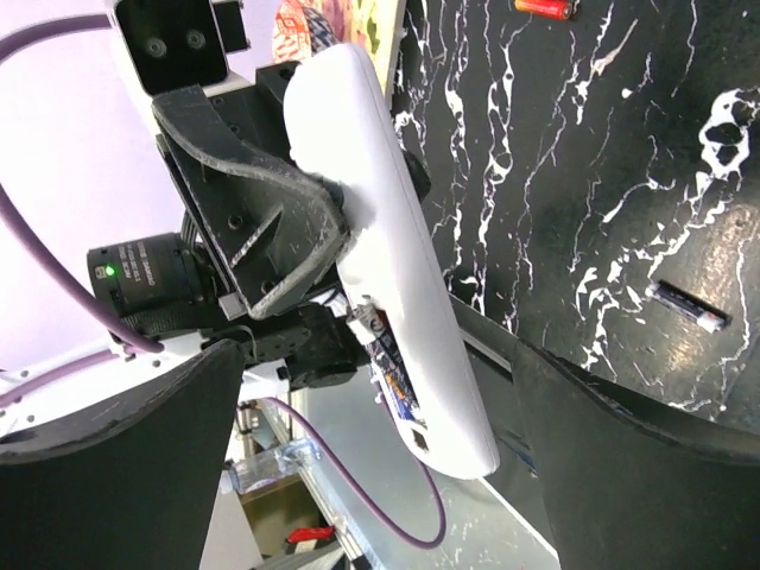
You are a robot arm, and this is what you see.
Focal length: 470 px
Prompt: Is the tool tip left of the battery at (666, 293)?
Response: Yes.

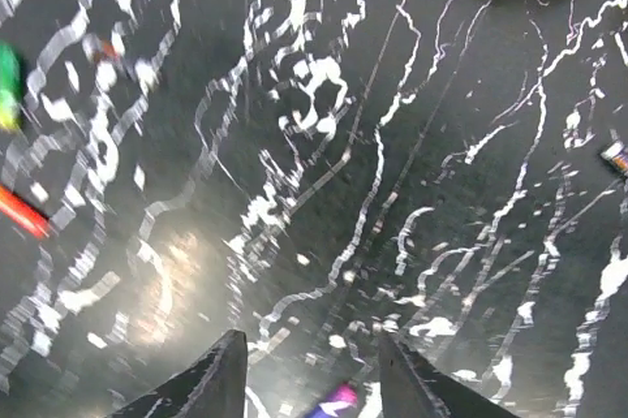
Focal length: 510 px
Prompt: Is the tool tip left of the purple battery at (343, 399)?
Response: Yes.

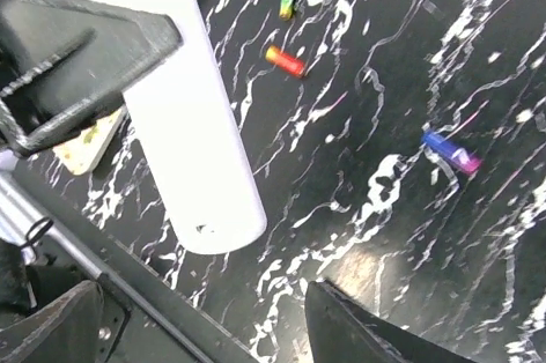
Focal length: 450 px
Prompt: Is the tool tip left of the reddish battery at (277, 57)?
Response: Yes.

